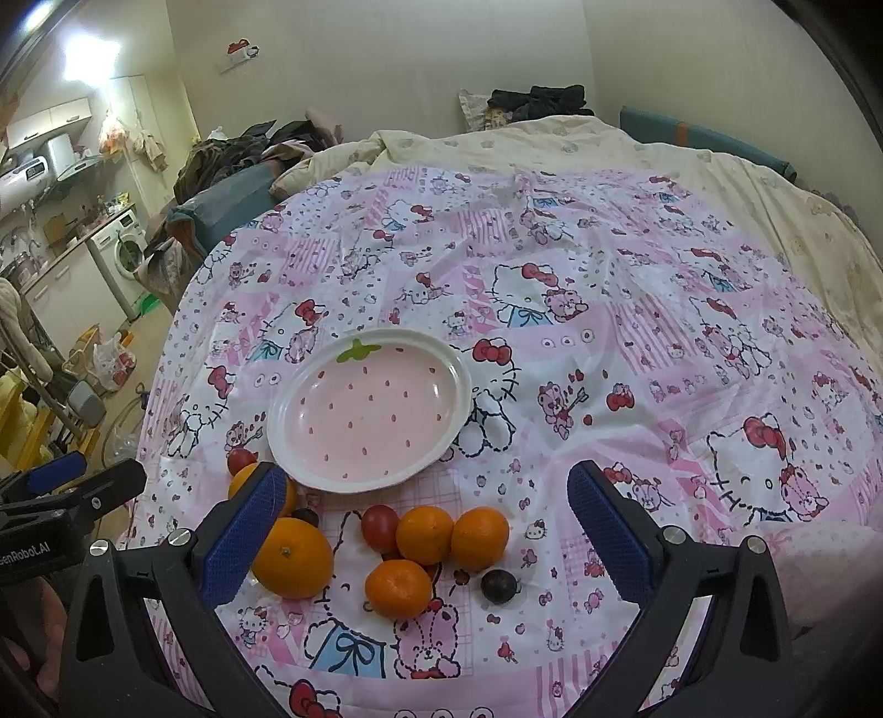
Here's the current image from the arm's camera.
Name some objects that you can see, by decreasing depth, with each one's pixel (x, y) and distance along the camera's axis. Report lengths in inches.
- pink strawberry plate: [370, 410], 13.2 in
- red grape: [239, 458], 11.0 in
- dark blueberry: [307, 515], 9.7 in
- red grape: [379, 523], 8.9 in
- orange fruit: [423, 534], 8.2 in
- orange fruit: [479, 537], 7.7 in
- orange fruit: [294, 560], 7.5 in
- dark blueberry: [499, 586], 7.2 in
- orange fruit: [395, 589], 6.8 in

